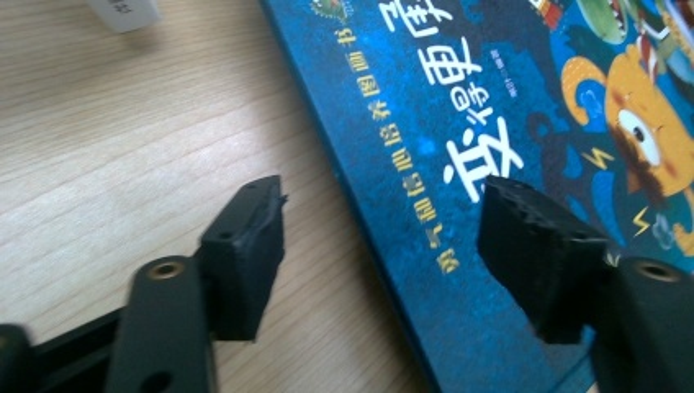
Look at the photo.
the spot at pixel (575, 280) z-depth: 6.8 centimetres.
the spot at pixel (326, 71) depth from viewpoint: 11.7 centimetres.
the spot at pixel (324, 158) distance from viewpoint: 14.1 centimetres.
3D dist the spot at pixel (603, 308) to the spot at pixel (462, 329): 5.3 centimetres.
